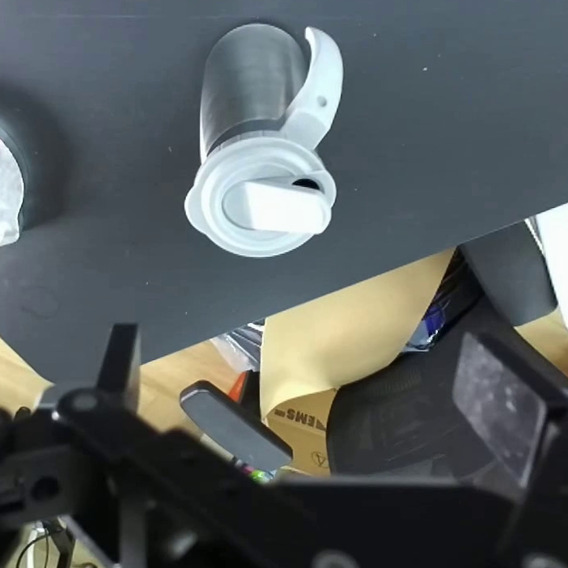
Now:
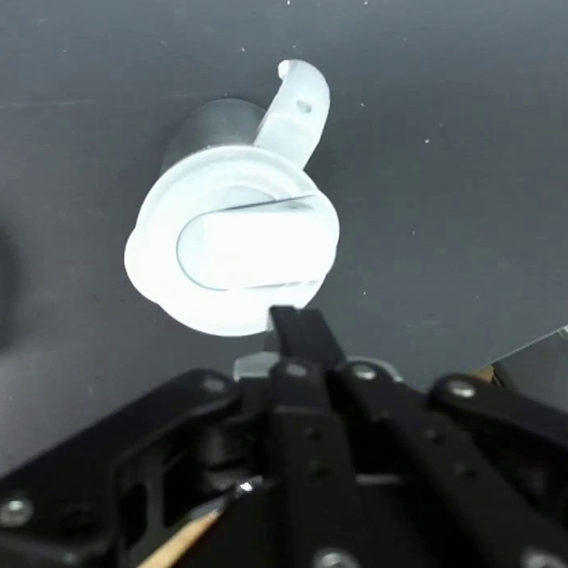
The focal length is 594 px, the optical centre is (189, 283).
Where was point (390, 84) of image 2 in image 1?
[400, 18]
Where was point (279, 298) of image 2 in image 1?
[288, 239]
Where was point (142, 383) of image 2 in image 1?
[168, 250]
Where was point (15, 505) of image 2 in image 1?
on the gripper
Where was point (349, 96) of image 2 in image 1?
[364, 26]
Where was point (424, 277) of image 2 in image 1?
[406, 180]
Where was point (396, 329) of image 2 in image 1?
[377, 219]
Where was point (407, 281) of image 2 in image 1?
[392, 183]
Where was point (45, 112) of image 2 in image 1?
[98, 23]
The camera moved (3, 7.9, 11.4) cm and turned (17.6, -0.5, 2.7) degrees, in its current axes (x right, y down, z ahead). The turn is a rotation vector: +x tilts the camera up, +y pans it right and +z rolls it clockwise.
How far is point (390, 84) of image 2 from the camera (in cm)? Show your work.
Same point in image 1: (400, 18)
Lens distortion: small
Without the rotation = (400, 18) rotated by (-17.6, 0.5, -2.7) degrees = (380, 207)
Disparity in y = 207 - 84 = 123 px
Pixels from centre = 207 - 283 = -76 px
Depth = (focal length · move down - pixels from centre · move ahead) / disparity = (594 · 7.9 - (-76) · 11.4) / 123 = (4692.6 - (-866.4)) / 123 = 5559 / 123 = 45.2 cm
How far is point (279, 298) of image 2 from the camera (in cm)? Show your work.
Same point in image 1: (288, 239)
Lens distortion: small
Without the rotation = (288, 239) rotated by (-17.6, 0.5, -2.7) degrees = (298, 419)
Disparity in y = 419 - 298 = 121 px
Pixels from centre = 419 - 283 = 136 px
Depth = (focal length · move down - pixels from centre · move ahead) / disparity = (594 · 7.9 - 136 · 11.4) / 121 = (4692.6 - 1550.4) / 121 = 3142.2 / 121 = 26.0 cm
